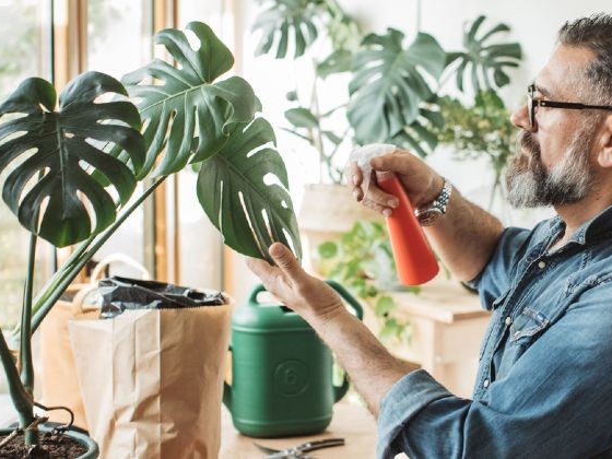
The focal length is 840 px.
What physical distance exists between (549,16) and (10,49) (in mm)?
1662

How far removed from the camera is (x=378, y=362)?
1.27 meters

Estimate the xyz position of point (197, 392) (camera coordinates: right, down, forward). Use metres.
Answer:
(-0.18, 0.27, 1.37)

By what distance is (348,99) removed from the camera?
350 cm

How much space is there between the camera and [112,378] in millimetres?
1358

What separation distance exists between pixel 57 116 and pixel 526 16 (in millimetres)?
2088

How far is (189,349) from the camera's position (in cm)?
136

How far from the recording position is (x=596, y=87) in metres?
1.34

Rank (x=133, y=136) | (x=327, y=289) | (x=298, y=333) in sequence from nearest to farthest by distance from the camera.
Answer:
(x=133, y=136) → (x=327, y=289) → (x=298, y=333)

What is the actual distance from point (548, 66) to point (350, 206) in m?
1.44

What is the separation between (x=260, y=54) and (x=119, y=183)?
2127mm

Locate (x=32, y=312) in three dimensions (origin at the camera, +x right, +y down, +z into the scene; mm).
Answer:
(-405, 122, 1257)

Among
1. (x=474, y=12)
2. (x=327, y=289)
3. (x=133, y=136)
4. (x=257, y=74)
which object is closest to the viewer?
(x=133, y=136)

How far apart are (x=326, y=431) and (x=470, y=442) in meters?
0.63

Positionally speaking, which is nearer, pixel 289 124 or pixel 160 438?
pixel 160 438

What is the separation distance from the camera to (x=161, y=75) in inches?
53.6

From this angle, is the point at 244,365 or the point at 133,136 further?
the point at 244,365

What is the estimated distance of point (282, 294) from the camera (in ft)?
4.46

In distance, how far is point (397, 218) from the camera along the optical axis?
56.4 inches

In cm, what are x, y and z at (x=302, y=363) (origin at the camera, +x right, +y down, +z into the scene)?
(-1, 26, 164)

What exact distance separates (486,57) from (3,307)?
5.63ft

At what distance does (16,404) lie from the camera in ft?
4.02

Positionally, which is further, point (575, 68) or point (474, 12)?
point (474, 12)
